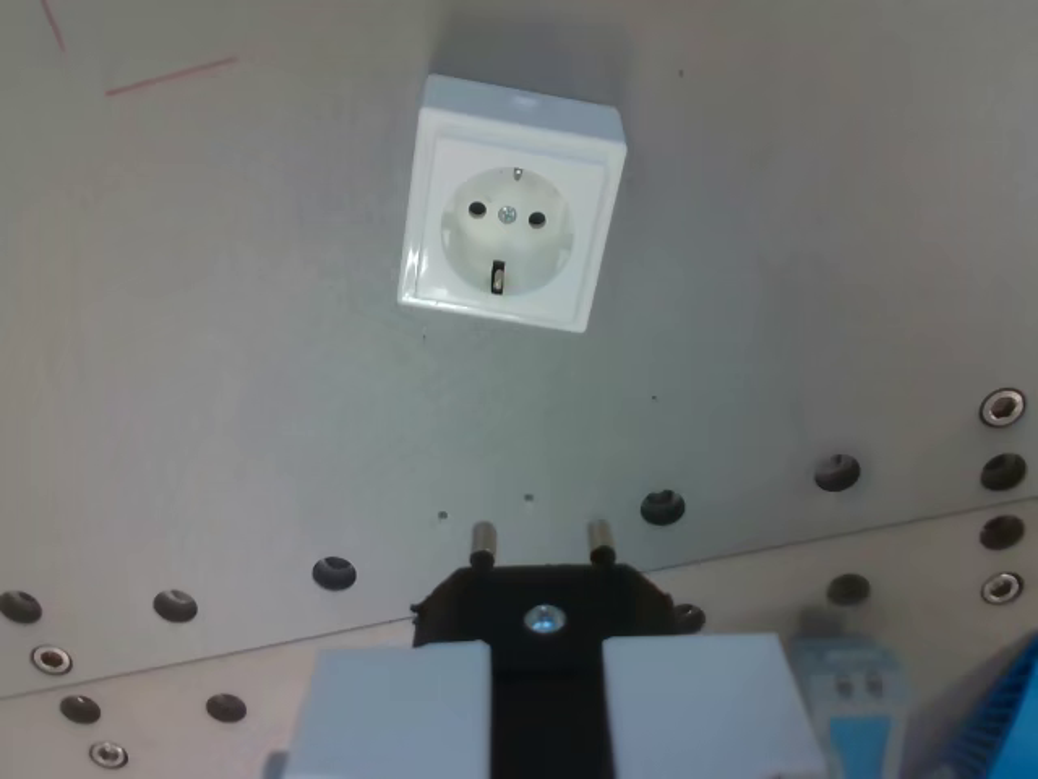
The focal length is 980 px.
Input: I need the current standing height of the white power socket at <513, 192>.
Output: It stands 0.052 meters high.
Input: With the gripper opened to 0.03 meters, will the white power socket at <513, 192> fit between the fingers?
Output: no
